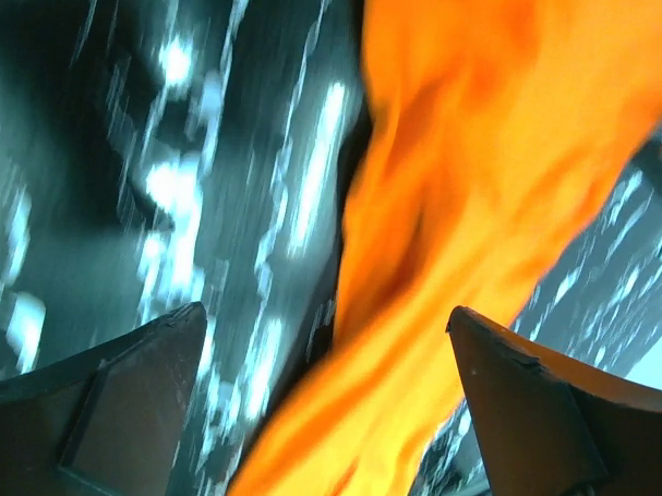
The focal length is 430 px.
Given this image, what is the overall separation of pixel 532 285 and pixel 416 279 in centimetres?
13.0

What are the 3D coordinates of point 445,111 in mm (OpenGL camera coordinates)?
(50, 59, -185)

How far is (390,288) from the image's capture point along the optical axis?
0.222 metres

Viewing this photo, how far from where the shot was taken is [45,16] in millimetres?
112

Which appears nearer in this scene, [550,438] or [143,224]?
[550,438]

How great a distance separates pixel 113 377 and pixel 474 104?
0.176m

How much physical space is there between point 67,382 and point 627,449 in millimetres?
94

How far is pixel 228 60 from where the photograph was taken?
13.8cm

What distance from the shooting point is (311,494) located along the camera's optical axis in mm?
315

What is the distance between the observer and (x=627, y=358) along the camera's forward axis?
0.596 m

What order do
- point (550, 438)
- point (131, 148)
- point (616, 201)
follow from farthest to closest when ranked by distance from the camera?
point (616, 201) → point (131, 148) → point (550, 438)

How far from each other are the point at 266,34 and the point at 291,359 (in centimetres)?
16.8

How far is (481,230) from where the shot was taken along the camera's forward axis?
0.735ft

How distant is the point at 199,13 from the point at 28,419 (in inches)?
4.55

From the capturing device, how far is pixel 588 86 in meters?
0.217

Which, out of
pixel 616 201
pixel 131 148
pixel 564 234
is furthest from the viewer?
pixel 616 201

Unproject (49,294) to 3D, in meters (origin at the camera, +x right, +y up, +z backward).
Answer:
(-0.103, -0.017, -0.155)

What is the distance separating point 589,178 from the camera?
254 mm

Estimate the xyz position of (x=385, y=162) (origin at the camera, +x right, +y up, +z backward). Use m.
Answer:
(0.024, 0.037, -0.186)

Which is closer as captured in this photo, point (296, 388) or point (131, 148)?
point (131, 148)

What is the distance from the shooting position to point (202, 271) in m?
0.180

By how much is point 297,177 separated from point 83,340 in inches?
4.33

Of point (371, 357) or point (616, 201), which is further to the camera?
point (616, 201)
